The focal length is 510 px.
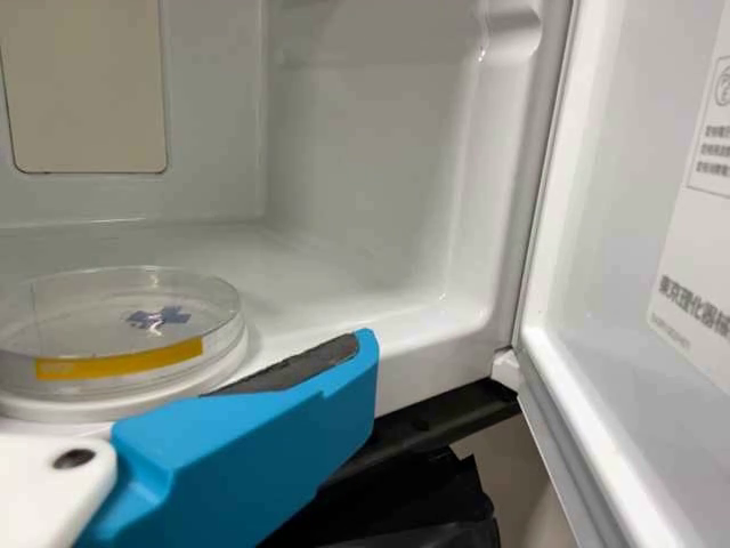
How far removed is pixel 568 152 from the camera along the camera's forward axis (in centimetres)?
20.9

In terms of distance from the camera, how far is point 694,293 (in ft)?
0.412

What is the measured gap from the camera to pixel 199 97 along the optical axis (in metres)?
0.401

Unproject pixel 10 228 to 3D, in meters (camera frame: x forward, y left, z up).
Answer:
(0.349, 0.239, 0.030)

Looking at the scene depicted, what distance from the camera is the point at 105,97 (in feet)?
1.189

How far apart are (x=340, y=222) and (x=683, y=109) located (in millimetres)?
243

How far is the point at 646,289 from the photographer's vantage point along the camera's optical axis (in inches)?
5.88

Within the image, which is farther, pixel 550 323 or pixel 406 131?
pixel 406 131

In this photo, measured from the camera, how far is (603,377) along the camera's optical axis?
0.172 metres

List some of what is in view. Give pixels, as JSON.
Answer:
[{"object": "clear petri dish", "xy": [110, 324]}]

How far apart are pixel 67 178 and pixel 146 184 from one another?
0.173 feet

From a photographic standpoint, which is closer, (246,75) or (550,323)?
(550,323)

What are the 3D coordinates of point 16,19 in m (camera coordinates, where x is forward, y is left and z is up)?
(0.320, 0.218, 0.159)

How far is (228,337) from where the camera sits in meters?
0.191

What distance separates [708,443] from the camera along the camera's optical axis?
4.53 inches

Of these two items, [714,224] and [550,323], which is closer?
[714,224]

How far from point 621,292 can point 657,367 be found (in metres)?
0.032

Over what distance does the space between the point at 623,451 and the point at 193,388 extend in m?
0.135
